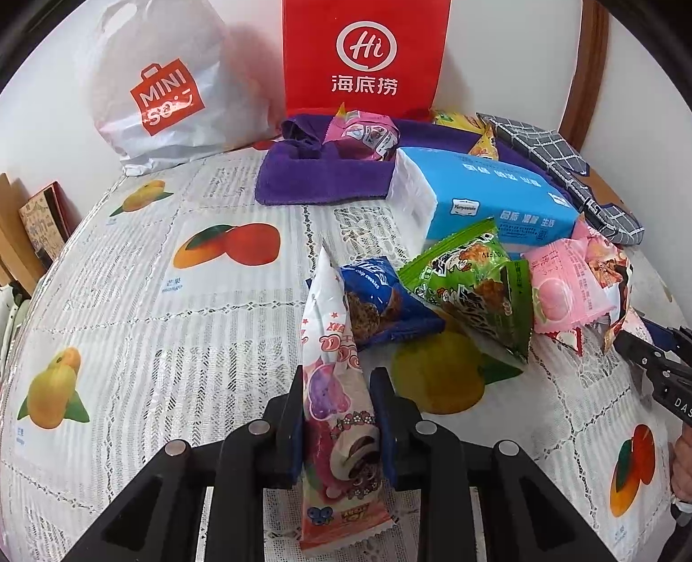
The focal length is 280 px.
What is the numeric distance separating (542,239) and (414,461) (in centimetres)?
18.9

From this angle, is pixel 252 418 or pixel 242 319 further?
pixel 242 319

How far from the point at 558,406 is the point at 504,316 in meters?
0.07

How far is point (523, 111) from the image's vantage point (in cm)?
46.0

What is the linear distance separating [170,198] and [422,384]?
0.29m

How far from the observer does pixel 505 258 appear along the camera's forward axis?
0.416 ft

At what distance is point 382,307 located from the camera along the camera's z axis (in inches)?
4.96

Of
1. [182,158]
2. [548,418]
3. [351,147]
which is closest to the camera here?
[548,418]

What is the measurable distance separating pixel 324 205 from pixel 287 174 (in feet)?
0.14

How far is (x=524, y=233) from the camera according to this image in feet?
0.54

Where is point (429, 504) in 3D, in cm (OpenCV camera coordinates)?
(1.9, 4.7, 4.3)

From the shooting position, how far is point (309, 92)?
12.96 inches

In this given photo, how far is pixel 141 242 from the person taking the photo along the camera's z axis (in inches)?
7.59

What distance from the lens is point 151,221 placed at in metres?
0.21

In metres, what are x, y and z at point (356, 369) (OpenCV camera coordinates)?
(0.004, 0.030, 0.091)

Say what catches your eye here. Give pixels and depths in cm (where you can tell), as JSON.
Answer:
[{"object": "white lace-and-fruit-print cloth", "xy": [120, 308]}, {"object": "blue rectangular tissue pack", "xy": [494, 198], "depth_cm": 15.2}]

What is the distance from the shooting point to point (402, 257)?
0.19 m

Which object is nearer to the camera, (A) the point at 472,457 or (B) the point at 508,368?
(A) the point at 472,457
